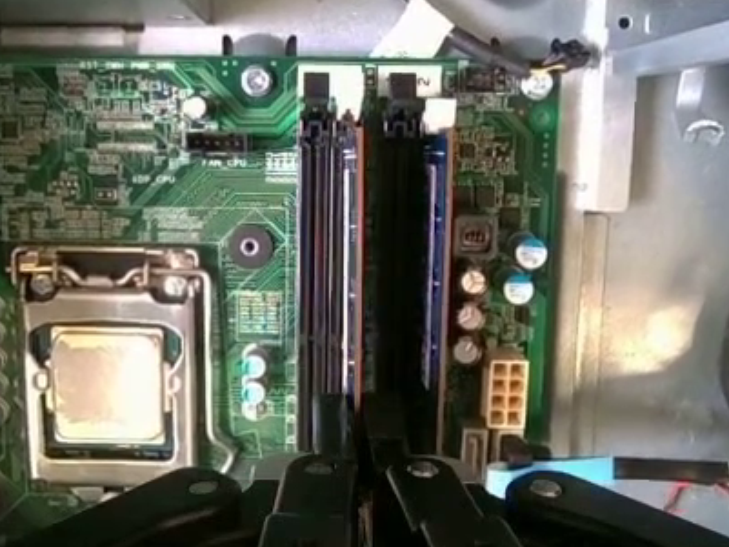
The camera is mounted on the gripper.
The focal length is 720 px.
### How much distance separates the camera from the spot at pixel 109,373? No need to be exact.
about 19 cm

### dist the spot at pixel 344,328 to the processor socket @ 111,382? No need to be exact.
about 7 cm

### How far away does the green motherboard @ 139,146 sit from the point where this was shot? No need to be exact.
about 18 cm

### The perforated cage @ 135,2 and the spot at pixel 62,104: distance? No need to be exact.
No perforated cage in view, so I can't say.

